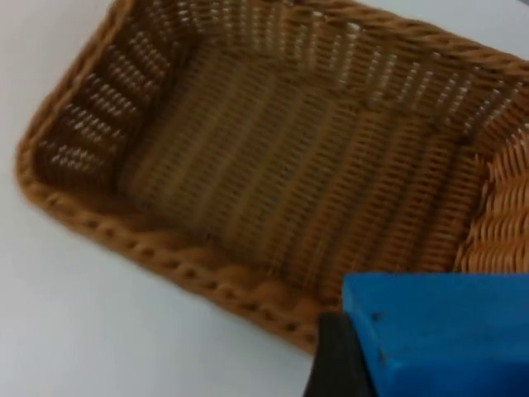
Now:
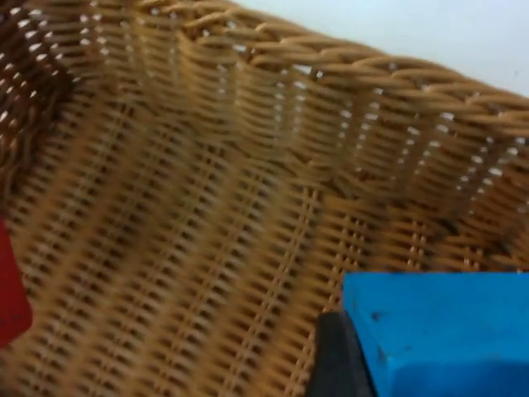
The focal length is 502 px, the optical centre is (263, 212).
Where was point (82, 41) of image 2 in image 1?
[212, 10]
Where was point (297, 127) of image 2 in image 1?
[347, 64]
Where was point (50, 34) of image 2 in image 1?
[193, 4]
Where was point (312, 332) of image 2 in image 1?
[350, 188]
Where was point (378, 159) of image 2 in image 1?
[395, 83]
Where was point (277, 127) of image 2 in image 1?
[333, 65]
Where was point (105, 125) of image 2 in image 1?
[220, 65]
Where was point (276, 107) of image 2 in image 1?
[333, 50]
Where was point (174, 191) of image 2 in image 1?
[264, 106]
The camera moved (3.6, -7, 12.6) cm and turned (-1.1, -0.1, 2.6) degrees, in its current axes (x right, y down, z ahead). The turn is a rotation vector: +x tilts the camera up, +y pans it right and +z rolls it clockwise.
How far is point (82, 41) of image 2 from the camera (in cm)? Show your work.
In image 1: (212, 10)
Lens distortion: small
Without the rotation = (212, 10) rotated by (1.1, 0.1, -2.6) degrees = (203, 1)
Shift in x = 203 - 82 = 121 px
Pixels from centre = 203 - 263 = -60 px
Depth = (focal length · move right - pixels from centre · move ahead) / shift = (502 · 3.6 - (-60) · 12.6) / 121 = (1807.2 - (-756)) / 121 = 2563.2 / 121 = 21.2 cm
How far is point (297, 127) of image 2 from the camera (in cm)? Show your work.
In image 1: (347, 64)
Lens distortion: small
Without the rotation = (347, 64) rotated by (1.1, 0.1, -2.6) degrees = (341, 50)
Shift in y = 50 - 127 = -77 px
Pixels from centre = 50 - 212 = -162 px
Depth = (focal length · move down - pixels from centre · move ahead) / shift = (502 · (-7) - (-162) · 12.6) / (-77) = (-3514 - (-2041.2)) / (-77) = -1472.8 / (-77) = 19.1 cm
